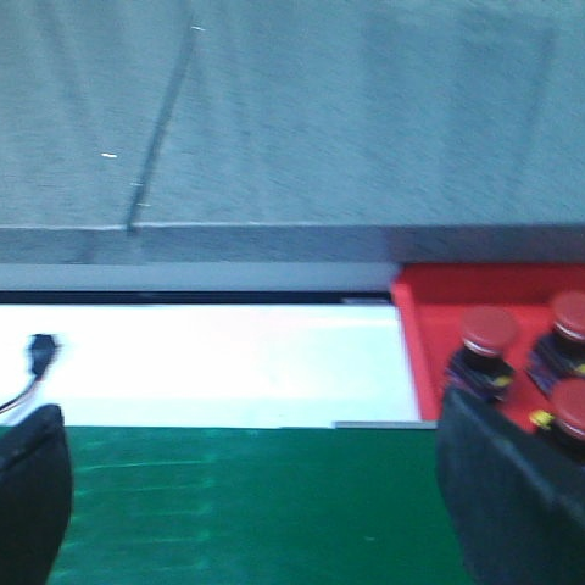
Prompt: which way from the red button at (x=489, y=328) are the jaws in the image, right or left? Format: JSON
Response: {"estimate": "left"}

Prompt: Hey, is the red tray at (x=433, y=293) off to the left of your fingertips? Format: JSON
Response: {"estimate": false}

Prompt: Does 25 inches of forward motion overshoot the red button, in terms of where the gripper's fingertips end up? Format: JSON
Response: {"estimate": true}

